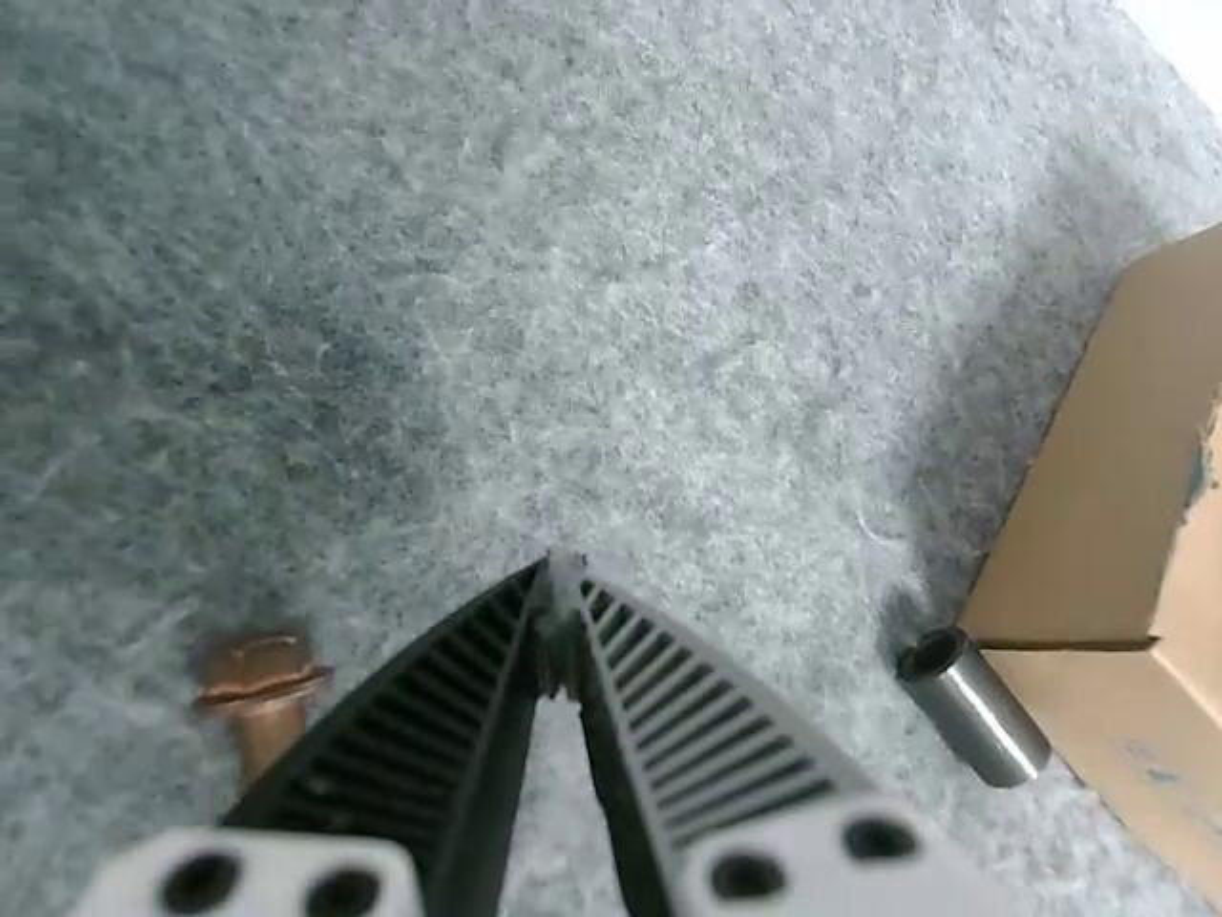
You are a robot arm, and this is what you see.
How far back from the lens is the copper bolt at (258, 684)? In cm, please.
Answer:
12.9
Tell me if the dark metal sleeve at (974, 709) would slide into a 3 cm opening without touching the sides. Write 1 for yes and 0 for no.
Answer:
1
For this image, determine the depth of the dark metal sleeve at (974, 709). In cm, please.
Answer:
19.0
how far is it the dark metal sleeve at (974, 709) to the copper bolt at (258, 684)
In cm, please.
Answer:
14.8
